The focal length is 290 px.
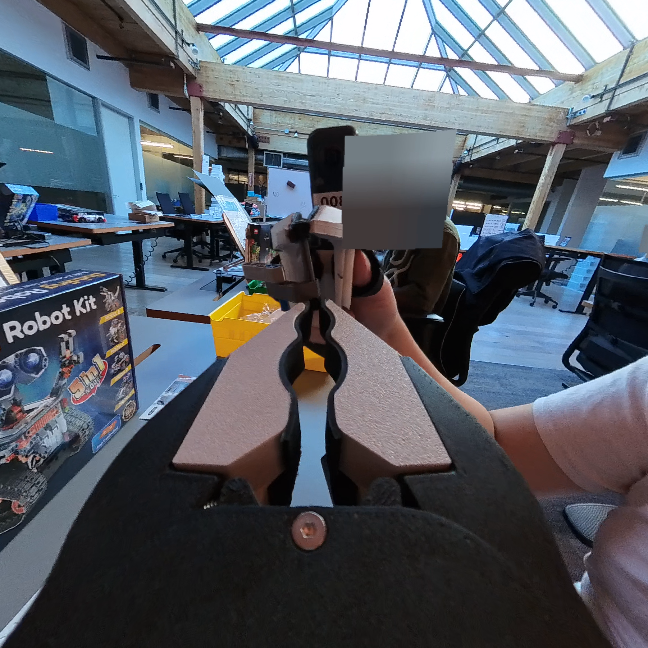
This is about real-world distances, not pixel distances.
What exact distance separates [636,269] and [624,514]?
5.498 ft

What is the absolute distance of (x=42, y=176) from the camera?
4.169 meters

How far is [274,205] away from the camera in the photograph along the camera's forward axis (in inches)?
154.65

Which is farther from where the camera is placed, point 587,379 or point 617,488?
point 587,379

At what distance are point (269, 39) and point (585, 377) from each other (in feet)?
21.877

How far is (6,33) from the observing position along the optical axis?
3.478 m

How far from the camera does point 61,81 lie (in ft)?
13.951

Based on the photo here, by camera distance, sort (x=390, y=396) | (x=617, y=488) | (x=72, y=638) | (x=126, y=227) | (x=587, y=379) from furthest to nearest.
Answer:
(x=126, y=227) → (x=587, y=379) → (x=617, y=488) → (x=390, y=396) → (x=72, y=638)

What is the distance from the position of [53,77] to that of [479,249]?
621.7 centimetres

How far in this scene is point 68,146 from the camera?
4517mm

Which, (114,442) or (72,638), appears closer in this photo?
(72,638)

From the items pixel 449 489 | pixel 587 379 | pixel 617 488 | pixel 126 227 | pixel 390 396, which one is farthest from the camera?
pixel 126 227

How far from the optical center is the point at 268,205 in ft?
12.889

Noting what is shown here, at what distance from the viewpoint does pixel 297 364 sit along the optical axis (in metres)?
0.105

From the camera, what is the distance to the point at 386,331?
0.899ft

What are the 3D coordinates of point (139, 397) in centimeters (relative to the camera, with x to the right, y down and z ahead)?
(-32.1, 12.8, 49.3)

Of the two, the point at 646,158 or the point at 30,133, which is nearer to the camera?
the point at 30,133

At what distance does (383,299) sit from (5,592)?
0.409 m

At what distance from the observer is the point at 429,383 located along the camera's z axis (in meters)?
0.086

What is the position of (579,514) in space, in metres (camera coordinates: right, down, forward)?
(0.446, 0.334, 0.512)

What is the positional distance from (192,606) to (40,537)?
395 mm

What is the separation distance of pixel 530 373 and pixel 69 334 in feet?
9.458

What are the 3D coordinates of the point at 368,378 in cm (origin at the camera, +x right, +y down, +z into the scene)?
(1.3, 1.6, 8.7)
